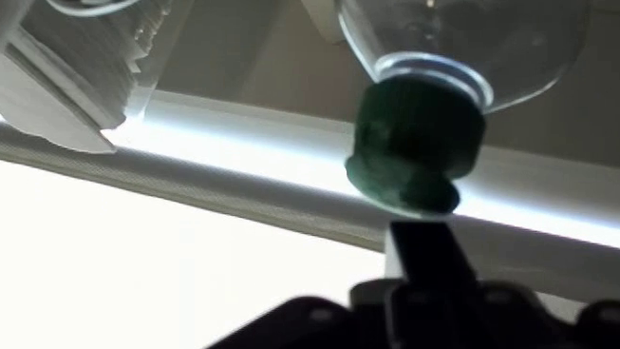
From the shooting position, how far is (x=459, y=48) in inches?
6.47

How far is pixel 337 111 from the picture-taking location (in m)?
0.462

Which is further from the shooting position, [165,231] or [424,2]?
[165,231]

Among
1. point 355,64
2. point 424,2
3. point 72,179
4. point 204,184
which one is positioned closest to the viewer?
point 424,2

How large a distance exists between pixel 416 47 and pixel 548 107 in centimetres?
28.2

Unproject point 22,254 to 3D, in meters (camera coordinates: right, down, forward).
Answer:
(-0.258, 0.072, 0.615)

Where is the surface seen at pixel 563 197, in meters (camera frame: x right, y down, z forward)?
(0.160, 0.015, 0.445)

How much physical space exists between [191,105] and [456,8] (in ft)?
1.210

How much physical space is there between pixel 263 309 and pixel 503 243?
18.8 centimetres

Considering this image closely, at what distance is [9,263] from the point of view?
61.5 centimetres

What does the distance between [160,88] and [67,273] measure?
19.8 cm

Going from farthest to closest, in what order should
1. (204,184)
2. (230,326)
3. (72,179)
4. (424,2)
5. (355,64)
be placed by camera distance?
1. (72,179)
2. (204,184)
3. (230,326)
4. (355,64)
5. (424,2)

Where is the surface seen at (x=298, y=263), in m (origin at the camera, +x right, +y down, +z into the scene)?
(-0.009, 0.070, 0.546)

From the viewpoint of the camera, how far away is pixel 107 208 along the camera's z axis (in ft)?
2.001

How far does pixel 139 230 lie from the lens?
594 mm

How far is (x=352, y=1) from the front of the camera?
17.4 cm

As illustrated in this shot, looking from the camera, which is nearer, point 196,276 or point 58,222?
point 196,276

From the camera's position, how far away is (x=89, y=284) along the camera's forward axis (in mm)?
586

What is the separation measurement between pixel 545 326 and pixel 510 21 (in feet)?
0.256

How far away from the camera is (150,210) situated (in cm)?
59.8

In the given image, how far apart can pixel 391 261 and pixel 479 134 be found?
3.7 centimetres

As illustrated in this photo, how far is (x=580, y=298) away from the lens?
48.0cm

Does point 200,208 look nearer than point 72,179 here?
Yes
